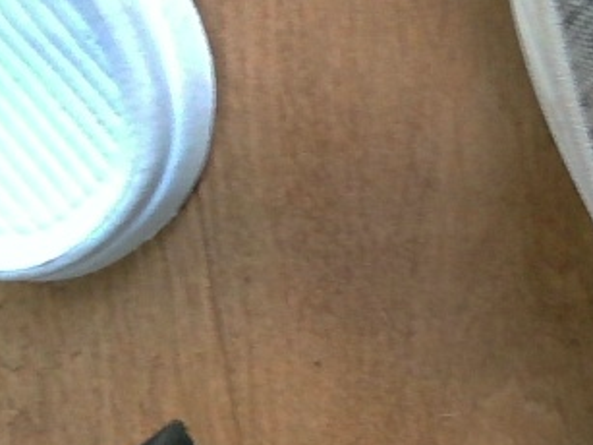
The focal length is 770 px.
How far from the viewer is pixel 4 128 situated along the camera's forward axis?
0.528 feet

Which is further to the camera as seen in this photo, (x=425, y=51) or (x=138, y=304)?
(x=138, y=304)

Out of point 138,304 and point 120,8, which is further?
point 138,304

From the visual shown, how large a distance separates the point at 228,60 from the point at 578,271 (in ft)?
0.267

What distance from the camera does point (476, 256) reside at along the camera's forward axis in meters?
0.154

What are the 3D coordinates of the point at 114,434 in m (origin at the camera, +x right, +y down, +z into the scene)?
(-0.045, 0.053, 0.197)

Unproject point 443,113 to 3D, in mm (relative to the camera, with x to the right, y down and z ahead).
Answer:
(28, -21, 149)

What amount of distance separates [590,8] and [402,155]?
0.058 meters

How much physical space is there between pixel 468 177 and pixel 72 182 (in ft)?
0.252

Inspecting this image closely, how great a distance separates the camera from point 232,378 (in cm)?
18.1

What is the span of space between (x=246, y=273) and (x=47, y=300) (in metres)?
0.052

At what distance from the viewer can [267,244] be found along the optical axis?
168 mm

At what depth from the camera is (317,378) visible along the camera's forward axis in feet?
0.570

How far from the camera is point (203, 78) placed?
6.07 inches

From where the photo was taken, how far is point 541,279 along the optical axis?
0.151 m

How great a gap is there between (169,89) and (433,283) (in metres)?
0.064

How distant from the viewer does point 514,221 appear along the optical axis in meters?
0.150

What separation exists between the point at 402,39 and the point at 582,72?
0.047m

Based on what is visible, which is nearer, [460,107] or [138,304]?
[460,107]

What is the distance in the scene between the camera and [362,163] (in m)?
0.156

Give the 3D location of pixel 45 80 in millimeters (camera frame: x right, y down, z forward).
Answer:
(-46, -26, 155)
